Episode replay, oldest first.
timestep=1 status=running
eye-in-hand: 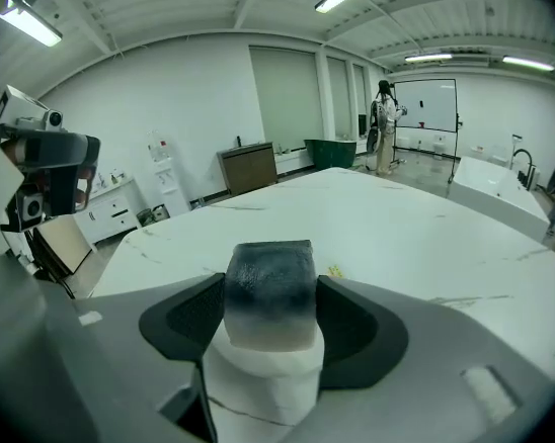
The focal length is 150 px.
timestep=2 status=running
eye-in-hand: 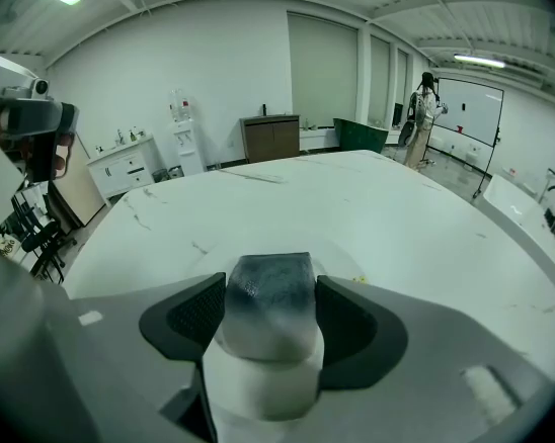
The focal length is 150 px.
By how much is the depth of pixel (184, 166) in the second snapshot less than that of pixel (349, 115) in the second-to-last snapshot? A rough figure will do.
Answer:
1.2m
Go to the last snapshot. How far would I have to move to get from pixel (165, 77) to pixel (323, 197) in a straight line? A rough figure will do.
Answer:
2.8m
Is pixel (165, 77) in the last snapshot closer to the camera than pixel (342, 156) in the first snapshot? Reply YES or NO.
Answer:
YES
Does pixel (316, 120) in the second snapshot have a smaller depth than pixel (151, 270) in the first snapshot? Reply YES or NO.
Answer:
NO
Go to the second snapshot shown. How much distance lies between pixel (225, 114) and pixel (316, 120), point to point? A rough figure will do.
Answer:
1.7m
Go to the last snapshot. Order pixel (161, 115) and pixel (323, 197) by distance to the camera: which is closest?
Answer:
Pixel (323, 197)
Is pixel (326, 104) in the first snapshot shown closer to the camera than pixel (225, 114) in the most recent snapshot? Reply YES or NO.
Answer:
NO
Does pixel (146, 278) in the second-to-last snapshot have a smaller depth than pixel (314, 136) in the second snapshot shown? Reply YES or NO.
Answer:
YES
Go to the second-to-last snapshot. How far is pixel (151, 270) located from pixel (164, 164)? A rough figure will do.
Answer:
2.2m
